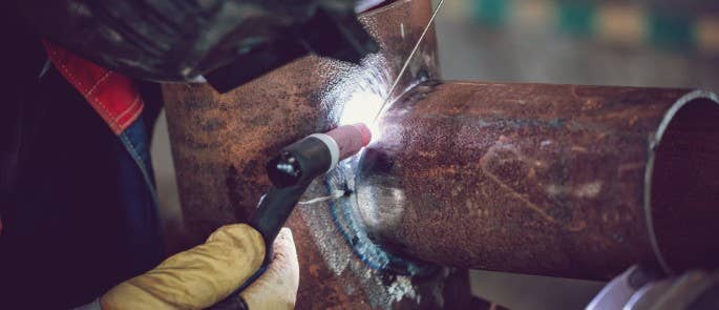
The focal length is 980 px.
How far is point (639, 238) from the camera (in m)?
0.67
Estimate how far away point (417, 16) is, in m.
0.84
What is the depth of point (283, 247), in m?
0.79
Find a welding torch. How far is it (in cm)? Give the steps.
Pixel: (302, 173)
Opposite edges: (252, 226), (358, 123)
Apparent size = √((358 − 252)² + (226 − 123)²) = 148 px
True size ≈ 11.0 cm
Distance = focal length × true size / apparent size = 980 × 11.0 / 148 = 72.8 cm
